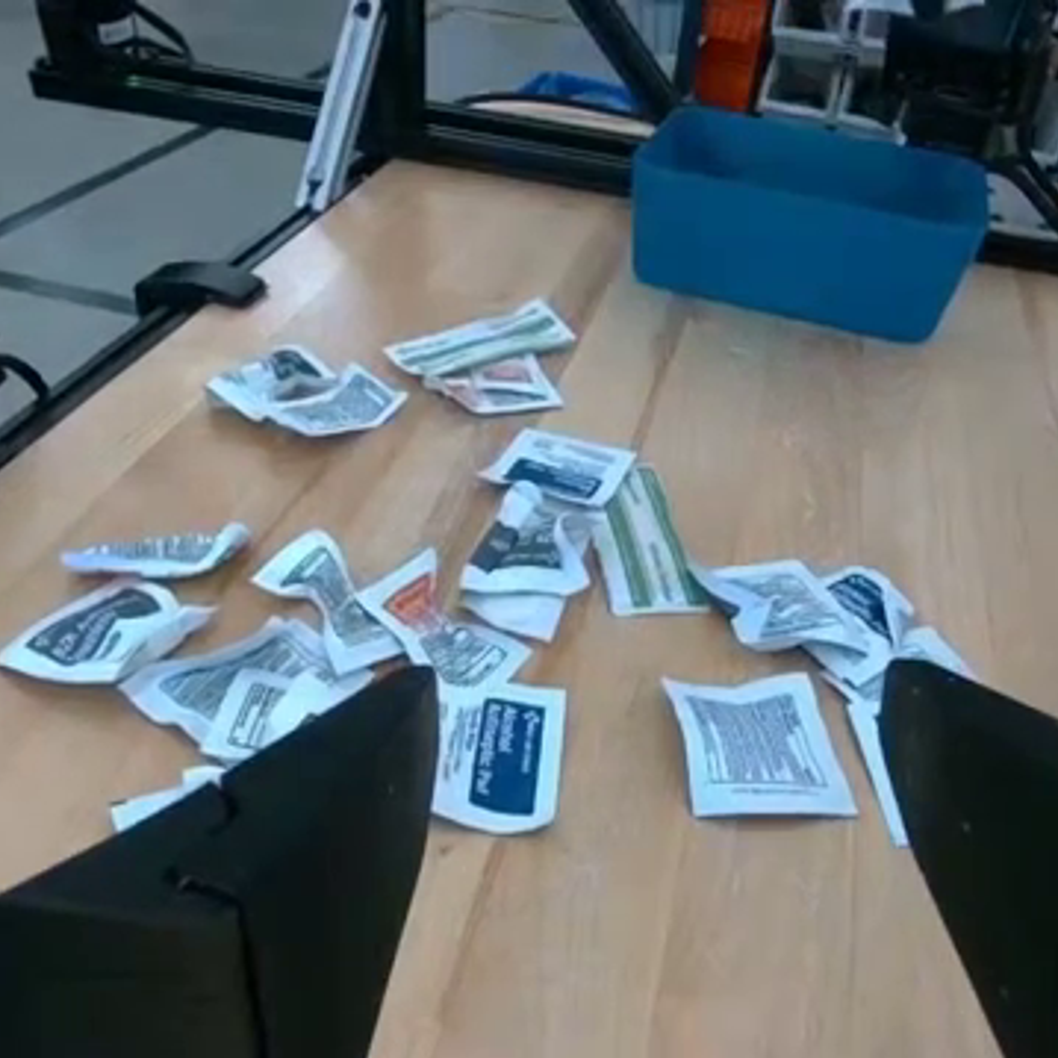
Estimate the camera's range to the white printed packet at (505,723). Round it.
29 cm.

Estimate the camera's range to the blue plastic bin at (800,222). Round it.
48 cm.

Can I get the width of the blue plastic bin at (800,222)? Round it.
17 cm.

